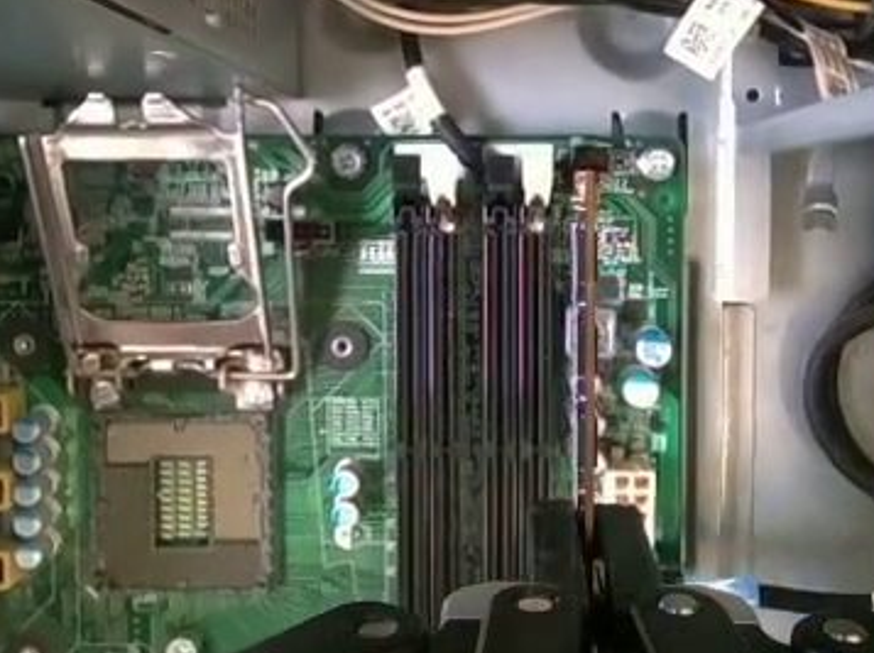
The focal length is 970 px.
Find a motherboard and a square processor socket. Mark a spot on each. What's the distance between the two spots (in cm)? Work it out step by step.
Motherboard: pixel (6, 529), depth ≈ 22.5 cm
Square processor socket: pixel (184, 480), depth ≈ 22.6 cm
Offset across the image ≈ 4.3 cm
Depth offset = 22.6 − 22.5 = 0.1 cm
Total distance = √(offset across the image² + depth offset²) = √(4.3² + 0.1²) = 4.3 cm
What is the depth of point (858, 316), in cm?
23.5
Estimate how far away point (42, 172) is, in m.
0.200
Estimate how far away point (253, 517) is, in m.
0.226
